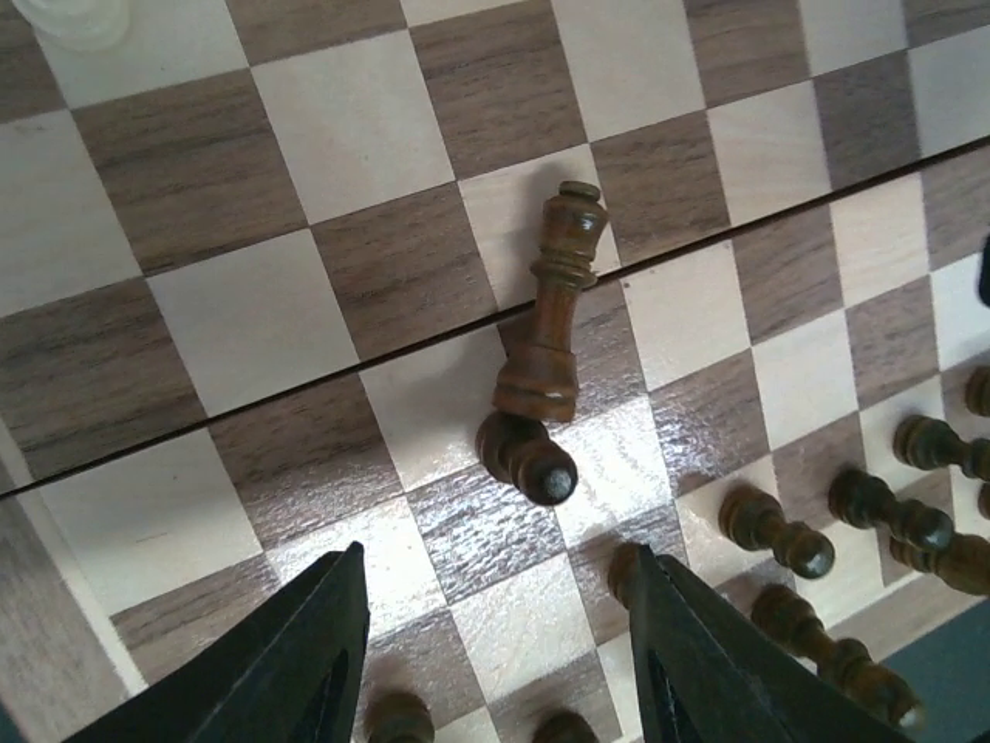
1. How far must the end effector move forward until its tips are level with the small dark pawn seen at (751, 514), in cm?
5.0 cm
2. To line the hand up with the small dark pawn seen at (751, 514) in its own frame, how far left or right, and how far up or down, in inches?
right 2.4 in, then down 1.0 in
